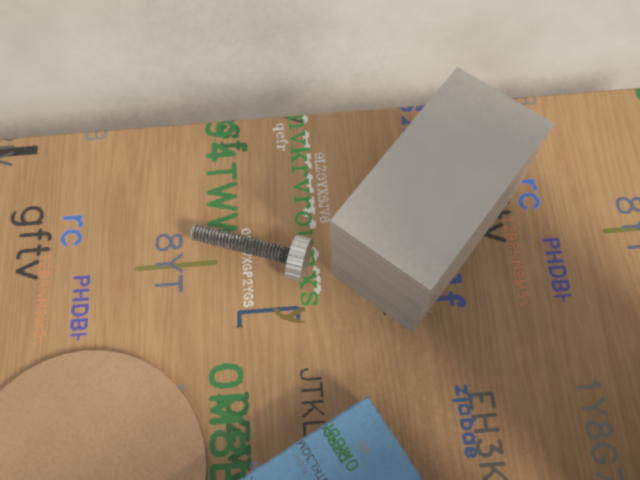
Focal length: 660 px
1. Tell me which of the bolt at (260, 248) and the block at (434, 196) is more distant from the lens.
The bolt is further away.
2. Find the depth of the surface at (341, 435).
The surface at (341, 435) sits about 242 millimeters away.
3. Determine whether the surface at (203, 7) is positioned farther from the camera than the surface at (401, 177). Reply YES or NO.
YES.
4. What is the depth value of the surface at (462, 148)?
The camera is 245 millimeters from the surface at (462, 148).
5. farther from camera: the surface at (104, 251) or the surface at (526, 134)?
That would be the surface at (104, 251).
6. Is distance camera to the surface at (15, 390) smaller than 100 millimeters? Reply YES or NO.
NO.
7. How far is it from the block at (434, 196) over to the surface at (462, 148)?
Straight line: 23 millimeters.
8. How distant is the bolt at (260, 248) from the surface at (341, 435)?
Approximately 87 millimeters.
